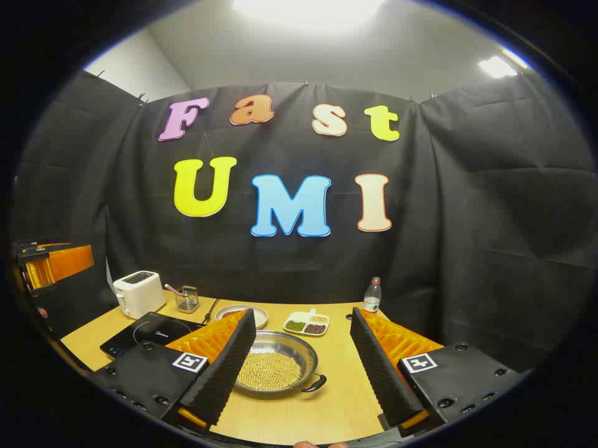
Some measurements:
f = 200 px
Q: need distance the spot at <256, 231> to the spot at <389, 160>
I need it in mm.
A: About 715 mm.
Q: The divided dish — depth, in mm?
A: About 646 mm.
Q: Is the spot at <468, 228> less than 1200 mm from the camera? True or false?
A: True.
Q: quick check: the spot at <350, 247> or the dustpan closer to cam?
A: No dustpan in view.
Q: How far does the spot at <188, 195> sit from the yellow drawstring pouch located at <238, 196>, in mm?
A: Not in view.
Q: Where in the image do you see the bottle, and how far from the camera (in mm)?
A: <372, 295>, 630 mm
Q: What's the depth to the shallow steel pot, in mm?
A: About 392 mm.
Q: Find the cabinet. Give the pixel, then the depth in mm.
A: No cabinet in view.
